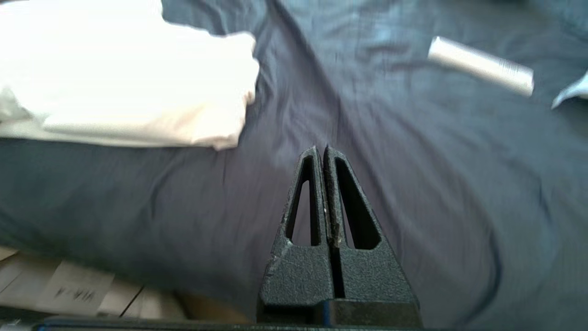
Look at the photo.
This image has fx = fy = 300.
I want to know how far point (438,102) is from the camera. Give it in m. Looks like 0.457 meters.
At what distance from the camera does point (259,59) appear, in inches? I'd estimate 18.1 inches.
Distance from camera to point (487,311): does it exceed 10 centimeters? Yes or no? Yes.
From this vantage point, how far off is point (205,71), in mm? Somewhere near 376 millimeters.
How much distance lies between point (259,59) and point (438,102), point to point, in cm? About 28.7 centimeters.
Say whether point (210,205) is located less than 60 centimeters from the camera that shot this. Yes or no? Yes.
